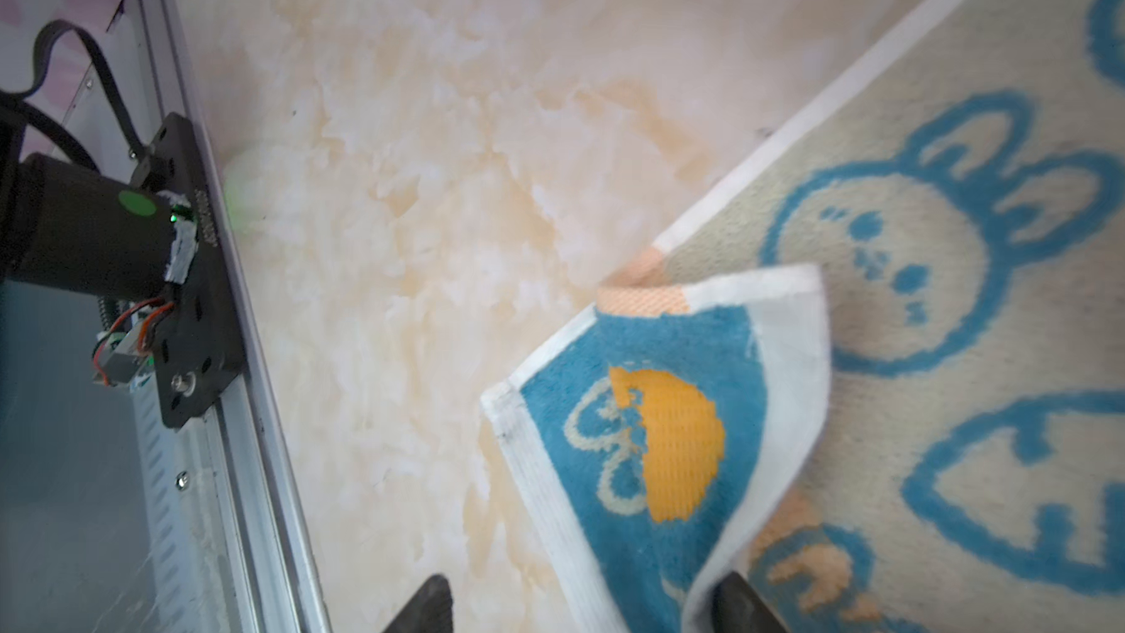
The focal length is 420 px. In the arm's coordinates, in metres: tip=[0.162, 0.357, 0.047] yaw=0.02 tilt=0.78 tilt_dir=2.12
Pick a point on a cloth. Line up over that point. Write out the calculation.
Cloth: pixel (965, 556)
Going straight down, the gripper lands at: (625, 559)
Gap right in the image ≈ 0.078 m
Gap up in the image ≈ 0.009 m
Image right, in the arm's axes = (cos(yaw), sin(yaw)) = (cos(0.02), sin(0.02)) = (1.000, 0.020)
Image up, in the arm's axes = (-sin(yaw), cos(yaw)) = (-0.020, 1.000)
Move = gap right · image right + gap up · image up = 0.078 · (1.000, 0.020) + 0.009 · (-0.020, 1.000) = (0.078, 0.011) m
Target = tip + move = (0.162, 0.357) + (0.078, 0.011) = (0.240, 0.368) m
Length of the move = √(0.078² + 0.011²) = 0.079 m
Lined up already (within 0.02 m)? 0.079 ≥ 0.02, so no
